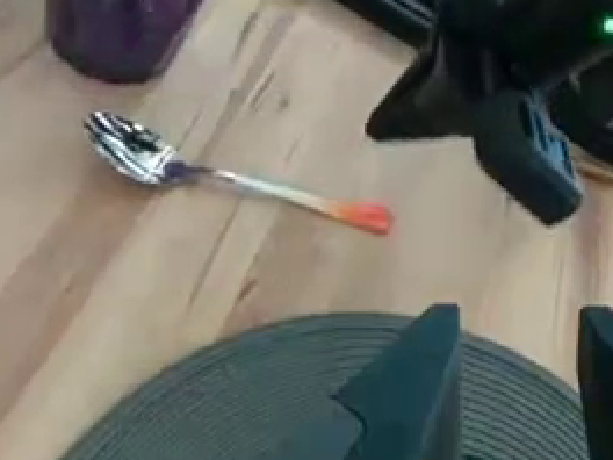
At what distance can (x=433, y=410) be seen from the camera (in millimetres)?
72

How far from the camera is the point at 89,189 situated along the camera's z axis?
0.386 meters

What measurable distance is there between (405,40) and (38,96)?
256 mm

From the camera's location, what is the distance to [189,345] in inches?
14.16

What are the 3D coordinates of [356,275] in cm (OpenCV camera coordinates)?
(2.9, 2.5, 41.4)

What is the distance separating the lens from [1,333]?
335 millimetres

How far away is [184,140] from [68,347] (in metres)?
0.131

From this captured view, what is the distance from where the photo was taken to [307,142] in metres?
0.455

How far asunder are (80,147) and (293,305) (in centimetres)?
13.0

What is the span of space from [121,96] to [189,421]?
181 millimetres

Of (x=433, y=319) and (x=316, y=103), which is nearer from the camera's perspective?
(x=433, y=319)

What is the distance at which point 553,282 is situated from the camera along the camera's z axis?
46.7 cm

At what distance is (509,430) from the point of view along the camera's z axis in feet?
1.281

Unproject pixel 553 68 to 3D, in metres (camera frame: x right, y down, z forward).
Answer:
(0.106, -0.070, 0.309)

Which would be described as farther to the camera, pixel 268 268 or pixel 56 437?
pixel 268 268

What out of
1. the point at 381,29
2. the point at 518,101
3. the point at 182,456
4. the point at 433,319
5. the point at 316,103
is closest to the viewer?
the point at 433,319

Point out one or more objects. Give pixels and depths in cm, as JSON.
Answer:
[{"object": "spoon", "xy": [231, 182], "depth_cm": 41.9}]

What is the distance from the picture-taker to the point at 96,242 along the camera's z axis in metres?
0.371
